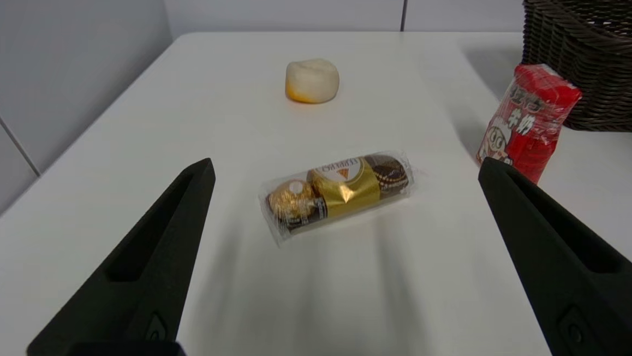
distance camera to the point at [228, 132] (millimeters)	371
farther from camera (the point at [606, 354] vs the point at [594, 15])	point at [594, 15]
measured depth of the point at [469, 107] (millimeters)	396
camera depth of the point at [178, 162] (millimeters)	332
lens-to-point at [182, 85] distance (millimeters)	463
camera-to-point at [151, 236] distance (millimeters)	88
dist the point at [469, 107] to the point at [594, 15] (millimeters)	233
